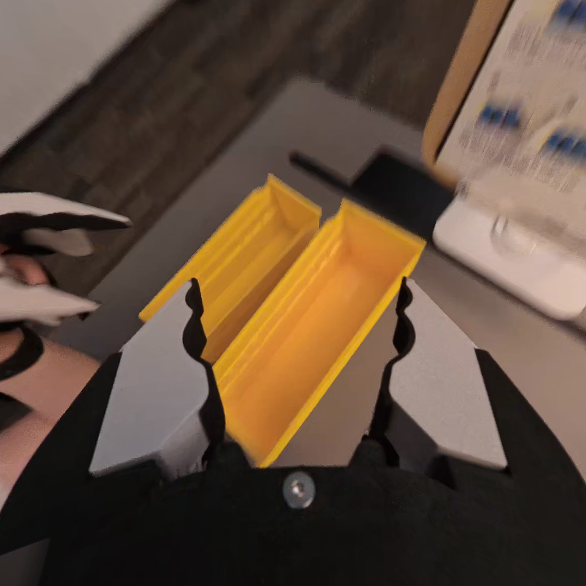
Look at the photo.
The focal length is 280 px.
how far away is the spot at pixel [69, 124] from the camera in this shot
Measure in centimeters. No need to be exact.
Depth: 201 centimeters.

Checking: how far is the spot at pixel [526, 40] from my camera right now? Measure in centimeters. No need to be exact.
22 centimeters, roughly.

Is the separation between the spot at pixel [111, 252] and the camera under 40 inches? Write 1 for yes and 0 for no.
0

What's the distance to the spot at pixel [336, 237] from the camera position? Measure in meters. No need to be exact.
Somewhere near 0.35 meters.

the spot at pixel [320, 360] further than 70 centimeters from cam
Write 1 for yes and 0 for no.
0

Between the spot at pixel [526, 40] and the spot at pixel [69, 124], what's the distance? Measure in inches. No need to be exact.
~105 inches

